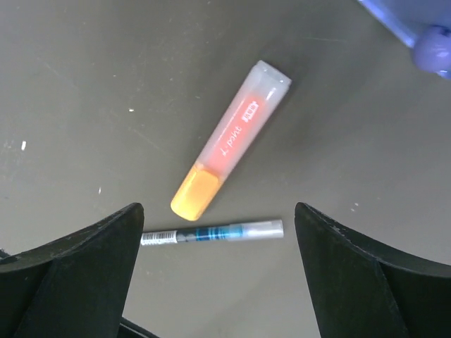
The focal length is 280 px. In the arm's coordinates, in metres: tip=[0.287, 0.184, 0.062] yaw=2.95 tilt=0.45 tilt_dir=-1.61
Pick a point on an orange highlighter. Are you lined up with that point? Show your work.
Orange highlighter: pixel (265, 86)
Spot straight below the gripper: (223, 179)
Gap right in the picture: about 0.023 m
Gap up in the picture: about 0.060 m
Picture right, in the arm's axes = (cos(yaw), sin(yaw)) = (cos(2.95), sin(2.95)) = (-0.982, 0.190)
Picture up, in the arm's axes = (-sin(yaw), cos(yaw)) = (-0.190, -0.982)
Move = gap right * picture right + gap up * picture up = 0.023 * (-0.982, 0.190) + 0.060 * (-0.190, -0.982) = (-0.034, -0.055) m
Goal = tip + move = (0.287, 0.184) + (-0.034, -0.055) = (0.253, 0.129) m
Distance to move = sqrt((-0.034)^2 + (-0.055)^2) = 0.065 m
Lined up (within 0.02 m)? 0.065 >= 0.02, so no
